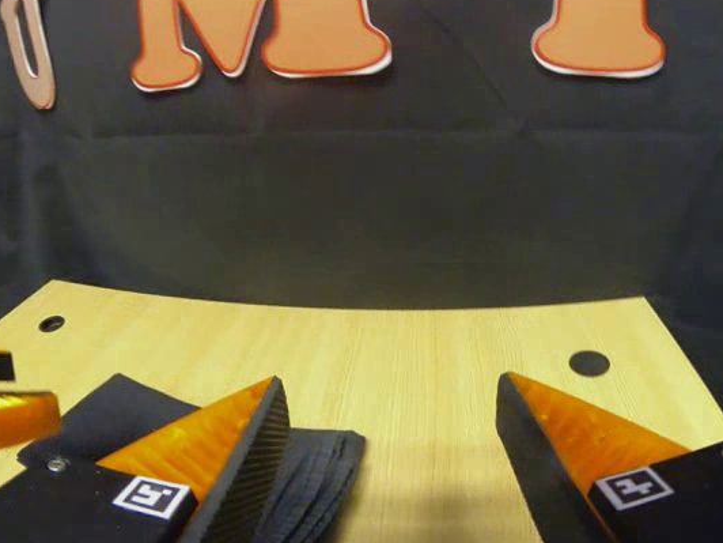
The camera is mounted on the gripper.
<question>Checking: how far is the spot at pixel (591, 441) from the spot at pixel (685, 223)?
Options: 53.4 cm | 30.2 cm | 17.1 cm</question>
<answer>53.4 cm</answer>
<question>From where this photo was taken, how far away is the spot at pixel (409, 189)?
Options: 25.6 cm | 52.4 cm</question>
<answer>52.4 cm</answer>
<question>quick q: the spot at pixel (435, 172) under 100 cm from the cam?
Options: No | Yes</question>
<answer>Yes</answer>
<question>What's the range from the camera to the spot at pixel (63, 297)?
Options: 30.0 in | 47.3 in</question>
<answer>30.0 in</answer>
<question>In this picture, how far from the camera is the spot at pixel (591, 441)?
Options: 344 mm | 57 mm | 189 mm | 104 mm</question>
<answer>104 mm</answer>
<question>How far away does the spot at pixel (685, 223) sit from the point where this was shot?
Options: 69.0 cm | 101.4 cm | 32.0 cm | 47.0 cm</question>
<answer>47.0 cm</answer>
